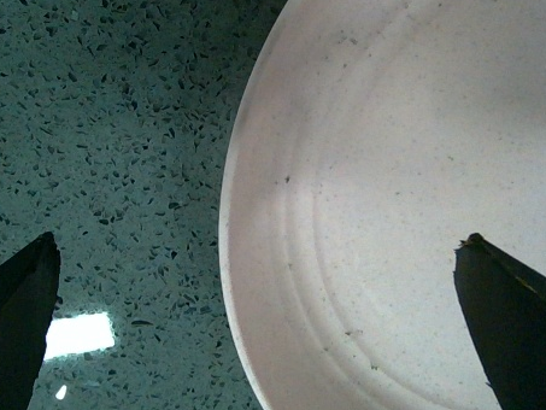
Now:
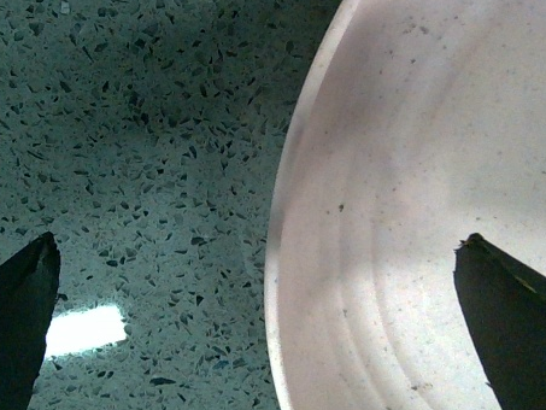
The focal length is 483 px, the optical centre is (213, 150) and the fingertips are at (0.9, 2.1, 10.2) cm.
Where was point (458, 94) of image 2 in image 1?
[381, 93]
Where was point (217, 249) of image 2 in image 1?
[189, 212]
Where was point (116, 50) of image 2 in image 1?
[113, 49]
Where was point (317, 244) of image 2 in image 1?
[267, 207]
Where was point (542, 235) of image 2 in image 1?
[449, 208]
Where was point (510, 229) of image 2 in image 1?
[423, 202]
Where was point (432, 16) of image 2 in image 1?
[359, 30]
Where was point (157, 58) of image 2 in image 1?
[145, 57]
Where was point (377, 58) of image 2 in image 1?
[315, 62]
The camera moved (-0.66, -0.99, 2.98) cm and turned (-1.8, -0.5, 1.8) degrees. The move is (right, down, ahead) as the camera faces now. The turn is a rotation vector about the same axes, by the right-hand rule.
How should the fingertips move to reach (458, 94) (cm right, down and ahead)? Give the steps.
Match in image 1: (381, 93)
Lens distortion: small
With the camera's turn undone = (381, 93) rotated by (1.8, 0.5, -1.8) degrees = (384, 72)
Shift in x = 384 − 458 = -74 px
Pixels from centre = 384 − 213 = 171 px
Depth = (focal length × move right − pixels from centre × move ahead) ÷ shift = (483 × (-0.66) − 171 × 2.98) ÷ (-74) = (-318.78 − 509.58) ÷ (-74) = -828.36 ÷ (-74) = 11.2 cm
Right of the camera = (x − centre x) × depth ÷ focal length = (458 − 213) × 11.2 ÷ 483 = 5.7 cm
Down from the camera = (y − centre y) × depth ÷ focal length = (94 − 150) × 11.2 ÷ 483 = -1.3 cm
Offset = (right, down, depth) − fingertips = (5.7, -1.3, 11.2) − (0.9, 2.1, 10.2) = (4.8, -3.4, 1.0) cm
Between the fingers? no
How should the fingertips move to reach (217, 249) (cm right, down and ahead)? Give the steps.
Match in image 1: (189, 212)
Lens distortion: small
With the camera's turn undone = (189, 212) rotated by (1.8, 0.5, -1.8) degrees = (195, 197)
Shift in y = 197 − 249 = -52 px
Pixels from centre = 197 − 150 = 47 px
Depth = (focal length × move down − pixels from centre × move ahead) ÷ shift = (483 × (-0.99) − 47 × 2.98) ÷ (-52) = (-478.17 − 140.06) ÷ (-52) = -618.23 ÷ (-52) = 11.9 cm
Right of the camera = (x − centre x) × depth ÷ focal length = (217 − 213) × 11.9 ÷ 483 = 0.1 cm
Down from the camera = (y − centre y) × depth ÷ focal length = (249 − 150) × 11.9 ÷ 483 = 2.4 cm
Offset = (right, down, depth) − fingertips = (0.1, 2.4, 11.9) − (0.9, 2.1, 10.2) = (-0.8, 0.3, 1.7) cm
Between the fingers? maybe
